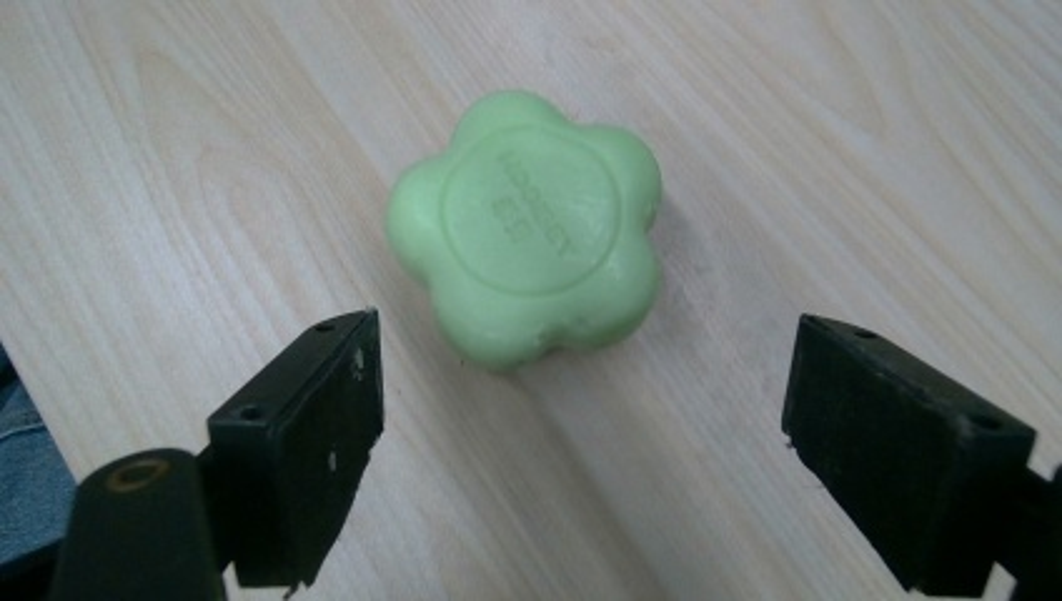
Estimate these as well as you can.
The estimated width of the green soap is 2.4 in.
